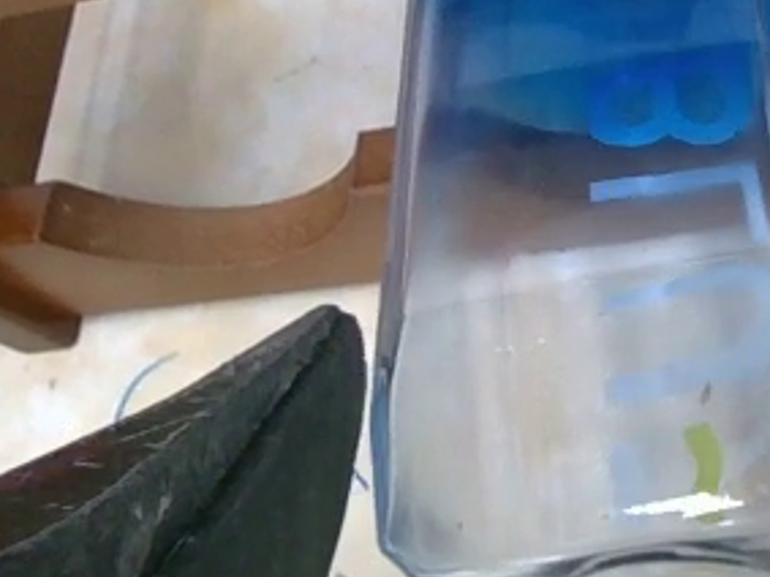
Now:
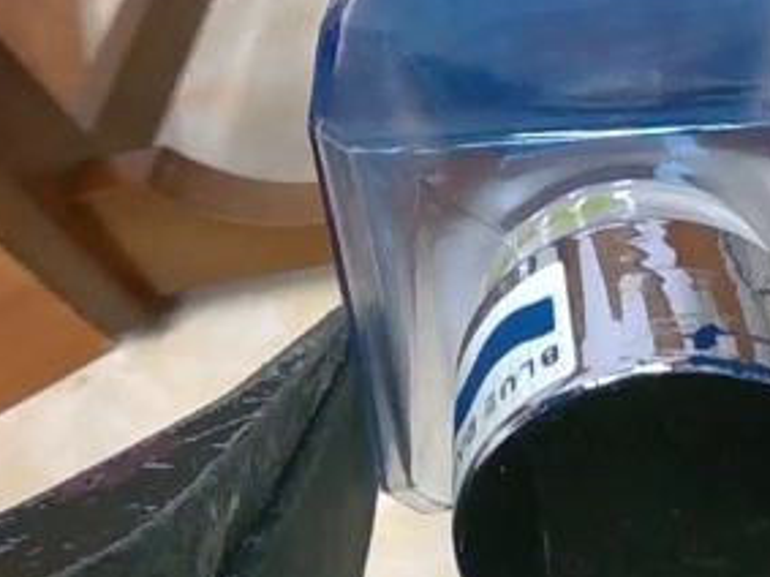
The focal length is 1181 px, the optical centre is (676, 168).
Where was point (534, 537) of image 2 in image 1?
moved
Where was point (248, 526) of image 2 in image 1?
on the gripper
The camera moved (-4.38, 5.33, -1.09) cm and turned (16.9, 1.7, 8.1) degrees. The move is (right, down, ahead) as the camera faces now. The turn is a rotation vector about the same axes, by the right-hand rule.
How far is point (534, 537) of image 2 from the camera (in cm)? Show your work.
In image 1: it moved, so can't triangulate
Estimated depth ≈ 9.8 cm
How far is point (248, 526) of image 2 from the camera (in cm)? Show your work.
In image 1: it moves with the camera, so can't triangulate
Estimated depth ≈ 8.5 cm
